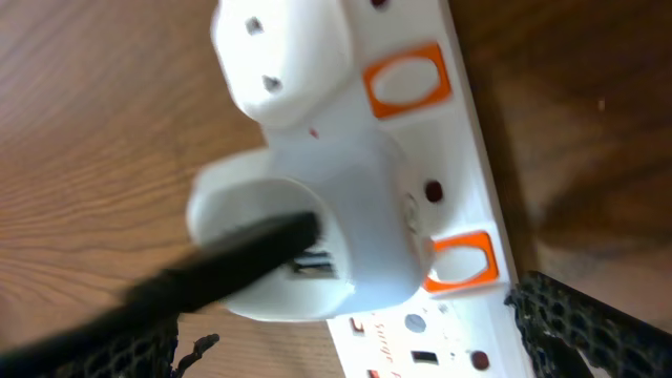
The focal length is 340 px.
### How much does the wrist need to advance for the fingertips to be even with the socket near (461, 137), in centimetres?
2.1 centimetres along the approach axis.

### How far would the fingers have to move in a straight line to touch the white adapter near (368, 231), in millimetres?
33 millimetres.

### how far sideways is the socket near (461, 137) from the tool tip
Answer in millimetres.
Approximately 36 millimetres to the right.

